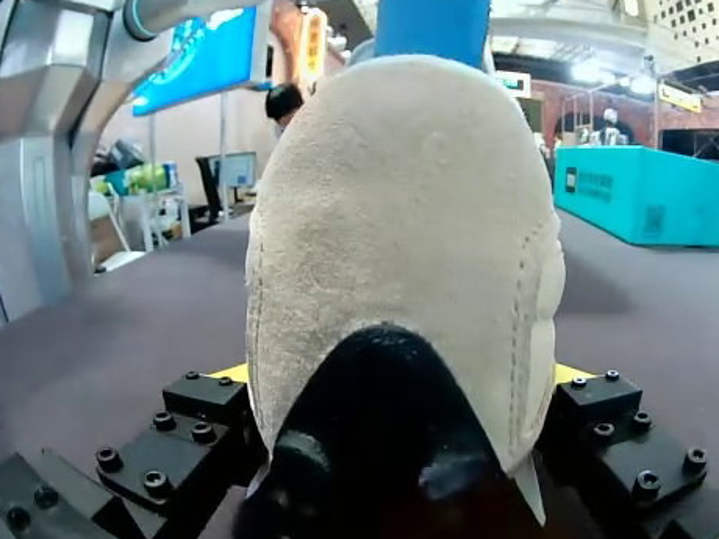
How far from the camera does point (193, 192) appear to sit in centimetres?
281.0

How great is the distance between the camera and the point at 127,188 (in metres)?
1.610

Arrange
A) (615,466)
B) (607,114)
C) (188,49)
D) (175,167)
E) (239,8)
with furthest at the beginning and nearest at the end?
(607,114)
(175,167)
(188,49)
(239,8)
(615,466)

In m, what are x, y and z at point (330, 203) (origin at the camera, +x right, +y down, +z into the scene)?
(-0.006, -0.012, 0.061)

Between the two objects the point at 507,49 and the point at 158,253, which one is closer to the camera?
the point at 158,253

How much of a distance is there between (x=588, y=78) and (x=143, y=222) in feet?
23.218

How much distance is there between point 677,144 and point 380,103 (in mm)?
6475

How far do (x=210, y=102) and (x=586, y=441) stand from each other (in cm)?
355.7

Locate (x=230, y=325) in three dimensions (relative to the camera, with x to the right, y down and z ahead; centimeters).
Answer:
(-8.7, 3.9, 20.9)

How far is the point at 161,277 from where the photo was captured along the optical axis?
293mm

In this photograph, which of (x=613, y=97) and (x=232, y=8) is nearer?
(x=232, y=8)

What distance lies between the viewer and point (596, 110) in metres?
4.291

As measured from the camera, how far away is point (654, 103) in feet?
11.464

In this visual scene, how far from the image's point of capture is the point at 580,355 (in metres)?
0.154

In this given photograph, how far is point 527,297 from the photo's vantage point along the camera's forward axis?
5.9 cm

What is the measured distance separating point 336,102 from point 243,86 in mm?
1444

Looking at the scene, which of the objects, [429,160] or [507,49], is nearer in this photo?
[429,160]

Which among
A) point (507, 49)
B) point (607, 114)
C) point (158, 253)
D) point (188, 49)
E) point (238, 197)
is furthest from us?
point (507, 49)

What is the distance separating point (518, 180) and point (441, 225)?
0.019m

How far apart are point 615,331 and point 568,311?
42mm

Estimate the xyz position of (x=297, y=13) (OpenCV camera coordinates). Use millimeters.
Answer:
(-1142, -3988, 4012)

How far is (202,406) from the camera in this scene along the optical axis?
7.4cm

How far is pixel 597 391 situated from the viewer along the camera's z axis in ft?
0.215
